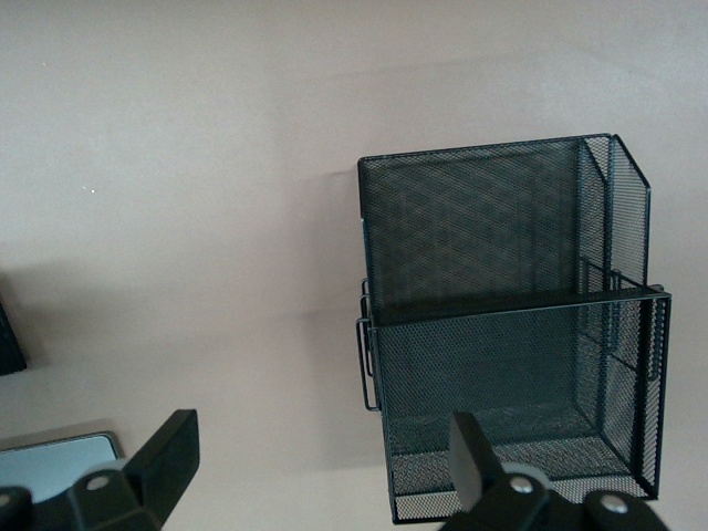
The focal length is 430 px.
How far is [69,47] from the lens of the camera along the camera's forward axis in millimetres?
440

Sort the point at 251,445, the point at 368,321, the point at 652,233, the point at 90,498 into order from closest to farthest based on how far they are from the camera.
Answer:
the point at 90,498, the point at 368,321, the point at 652,233, the point at 251,445

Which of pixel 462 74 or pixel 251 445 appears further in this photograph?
pixel 251 445

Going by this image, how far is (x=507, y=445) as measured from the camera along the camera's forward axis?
0.494 meters

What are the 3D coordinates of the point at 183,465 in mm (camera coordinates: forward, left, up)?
(136, 55, -63)

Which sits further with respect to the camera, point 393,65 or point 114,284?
point 114,284

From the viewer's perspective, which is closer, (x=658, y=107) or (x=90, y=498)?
(x=90, y=498)

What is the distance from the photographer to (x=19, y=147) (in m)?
0.462

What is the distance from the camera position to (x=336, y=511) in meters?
0.568

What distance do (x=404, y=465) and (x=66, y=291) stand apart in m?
0.434

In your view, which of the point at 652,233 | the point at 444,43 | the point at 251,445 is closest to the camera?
the point at 444,43

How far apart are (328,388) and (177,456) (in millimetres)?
406

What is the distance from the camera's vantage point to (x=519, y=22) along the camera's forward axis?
0.437m

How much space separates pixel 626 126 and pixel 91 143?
1.909ft

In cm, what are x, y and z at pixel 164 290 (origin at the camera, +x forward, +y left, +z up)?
(49.8, 22.5, -2.7)

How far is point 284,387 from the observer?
1.727 ft

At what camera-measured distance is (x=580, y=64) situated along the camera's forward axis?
17.55 inches

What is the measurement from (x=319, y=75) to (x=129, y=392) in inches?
17.23

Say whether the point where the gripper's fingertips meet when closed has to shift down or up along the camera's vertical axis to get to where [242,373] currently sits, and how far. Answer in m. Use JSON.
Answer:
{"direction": "down", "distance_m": 0.070}

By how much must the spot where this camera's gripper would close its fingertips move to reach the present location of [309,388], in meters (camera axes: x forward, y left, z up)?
(0.363, 0.048, -0.090)

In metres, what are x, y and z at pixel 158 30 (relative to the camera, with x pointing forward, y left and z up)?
(0.437, 0.204, 0.244)

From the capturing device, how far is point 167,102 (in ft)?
1.485

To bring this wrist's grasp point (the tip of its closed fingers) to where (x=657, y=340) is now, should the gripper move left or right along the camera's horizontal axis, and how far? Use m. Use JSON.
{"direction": "right", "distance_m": 0.271}

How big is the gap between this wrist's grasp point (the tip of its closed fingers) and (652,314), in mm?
332

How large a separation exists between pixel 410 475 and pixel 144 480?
37.5cm

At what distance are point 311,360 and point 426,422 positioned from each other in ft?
0.524

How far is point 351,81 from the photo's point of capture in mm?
449
